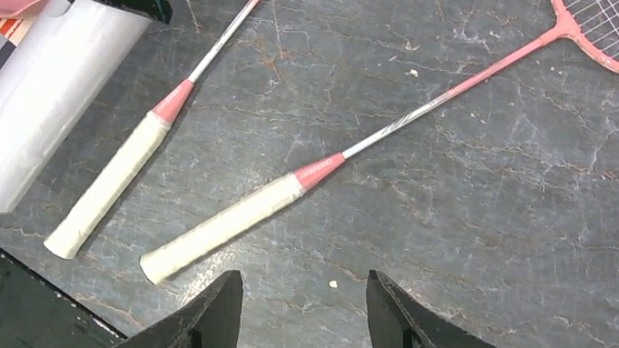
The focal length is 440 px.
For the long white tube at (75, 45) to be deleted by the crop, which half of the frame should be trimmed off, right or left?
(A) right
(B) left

(B) left

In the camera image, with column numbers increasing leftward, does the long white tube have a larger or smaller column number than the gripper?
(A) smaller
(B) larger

(B) larger

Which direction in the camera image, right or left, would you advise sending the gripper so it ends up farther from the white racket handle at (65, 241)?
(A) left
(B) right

(B) right

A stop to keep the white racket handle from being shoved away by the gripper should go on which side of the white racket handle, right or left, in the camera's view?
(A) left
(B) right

(A) left

